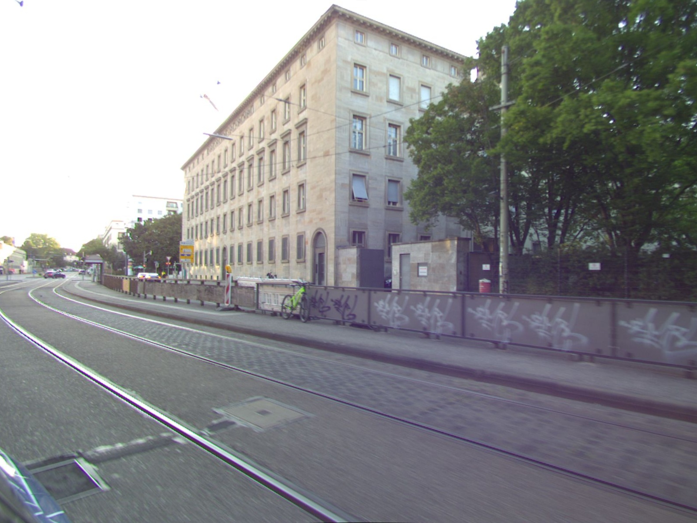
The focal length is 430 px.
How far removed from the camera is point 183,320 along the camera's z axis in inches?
510

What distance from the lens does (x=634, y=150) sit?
13.0 metres

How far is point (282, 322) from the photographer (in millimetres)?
11363

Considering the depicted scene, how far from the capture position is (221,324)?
11.3 meters

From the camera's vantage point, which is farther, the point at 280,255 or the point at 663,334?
the point at 280,255

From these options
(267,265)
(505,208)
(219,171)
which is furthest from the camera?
(219,171)

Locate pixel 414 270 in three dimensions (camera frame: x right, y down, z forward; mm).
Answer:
(3696, 510, 24362)

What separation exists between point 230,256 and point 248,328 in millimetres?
45051

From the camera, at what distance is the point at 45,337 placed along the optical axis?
31.8ft

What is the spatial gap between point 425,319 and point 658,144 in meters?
7.49

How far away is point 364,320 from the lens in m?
10.1

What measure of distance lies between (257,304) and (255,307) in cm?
32

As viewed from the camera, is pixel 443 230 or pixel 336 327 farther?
pixel 443 230

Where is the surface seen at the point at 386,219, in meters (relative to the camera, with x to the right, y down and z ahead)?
(2.97, -3.26, 34.12)

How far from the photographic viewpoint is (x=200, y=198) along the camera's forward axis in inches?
2743

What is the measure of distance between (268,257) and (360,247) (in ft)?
53.2

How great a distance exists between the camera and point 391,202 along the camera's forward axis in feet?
114

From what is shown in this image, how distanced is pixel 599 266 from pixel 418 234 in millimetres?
20316

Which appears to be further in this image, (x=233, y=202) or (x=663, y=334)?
(x=233, y=202)

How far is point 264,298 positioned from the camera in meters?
13.7

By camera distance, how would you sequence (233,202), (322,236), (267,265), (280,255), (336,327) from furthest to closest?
(233,202), (267,265), (280,255), (322,236), (336,327)

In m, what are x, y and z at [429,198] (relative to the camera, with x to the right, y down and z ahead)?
(4.01, -3.02, 21.45)

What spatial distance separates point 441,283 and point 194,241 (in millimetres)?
52450
